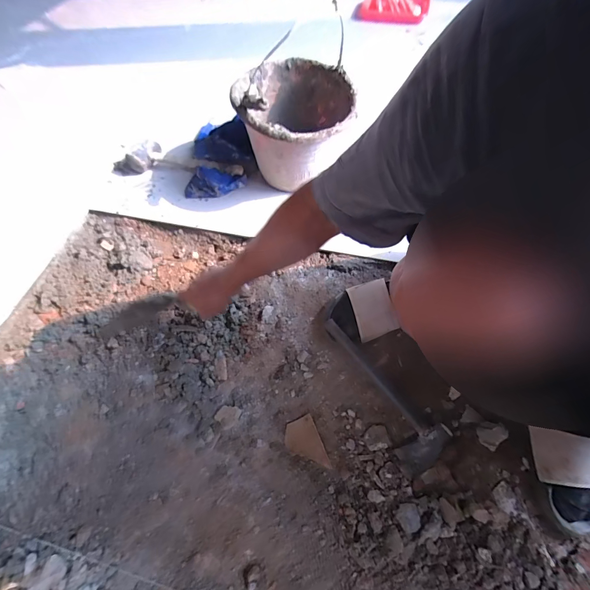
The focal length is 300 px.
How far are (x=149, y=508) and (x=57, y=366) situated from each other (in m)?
0.325

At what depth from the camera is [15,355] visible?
0.601 metres

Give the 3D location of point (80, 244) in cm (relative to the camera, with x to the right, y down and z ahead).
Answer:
(-51.5, -12.2, 73.1)

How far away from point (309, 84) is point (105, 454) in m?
0.872

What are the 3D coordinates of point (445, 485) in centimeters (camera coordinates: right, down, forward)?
(22.7, 28.8, 46.0)

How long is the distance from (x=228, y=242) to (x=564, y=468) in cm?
72.2

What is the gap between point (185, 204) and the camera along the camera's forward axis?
76.3 centimetres

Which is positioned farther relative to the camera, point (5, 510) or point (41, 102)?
point (41, 102)

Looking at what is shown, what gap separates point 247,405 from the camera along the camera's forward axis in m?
0.543

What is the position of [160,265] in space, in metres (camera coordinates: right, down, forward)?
(-0.314, -0.069, 0.711)

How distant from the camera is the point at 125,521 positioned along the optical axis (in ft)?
1.538

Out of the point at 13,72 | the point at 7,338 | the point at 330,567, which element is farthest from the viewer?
the point at 13,72

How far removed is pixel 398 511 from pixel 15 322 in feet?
2.635

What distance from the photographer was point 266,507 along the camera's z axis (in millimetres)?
473

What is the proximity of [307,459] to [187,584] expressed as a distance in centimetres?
23.0

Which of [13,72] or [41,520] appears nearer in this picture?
[41,520]

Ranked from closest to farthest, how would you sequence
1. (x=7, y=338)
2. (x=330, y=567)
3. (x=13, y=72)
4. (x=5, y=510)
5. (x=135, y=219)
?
(x=330, y=567)
(x=5, y=510)
(x=7, y=338)
(x=135, y=219)
(x=13, y=72)

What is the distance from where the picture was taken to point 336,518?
0.460 meters

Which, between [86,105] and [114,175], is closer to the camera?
[114,175]

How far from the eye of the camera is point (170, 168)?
82.1 cm

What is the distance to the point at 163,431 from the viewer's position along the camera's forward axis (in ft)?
1.721

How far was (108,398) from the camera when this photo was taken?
55.2 cm

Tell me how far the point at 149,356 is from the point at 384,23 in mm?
1421
